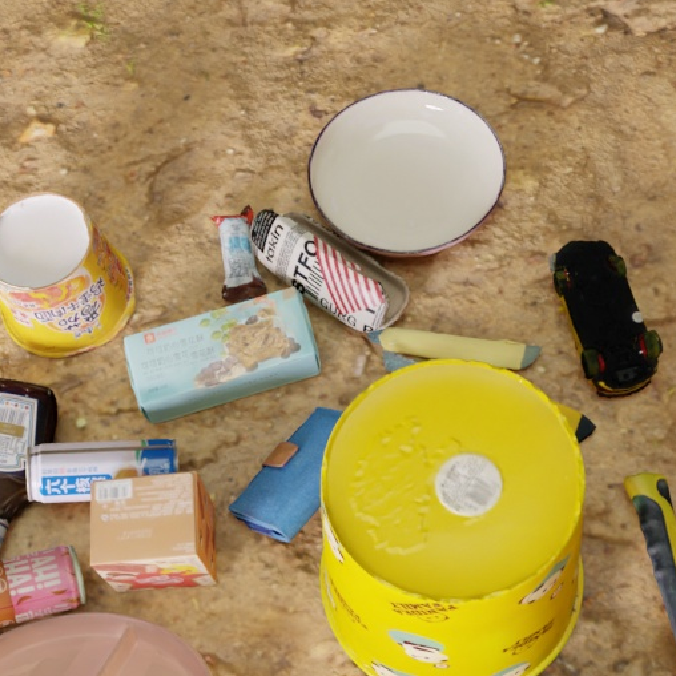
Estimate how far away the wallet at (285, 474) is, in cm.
107.9
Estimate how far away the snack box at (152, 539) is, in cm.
106.8
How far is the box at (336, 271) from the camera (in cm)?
116.5
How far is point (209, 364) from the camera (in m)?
1.120
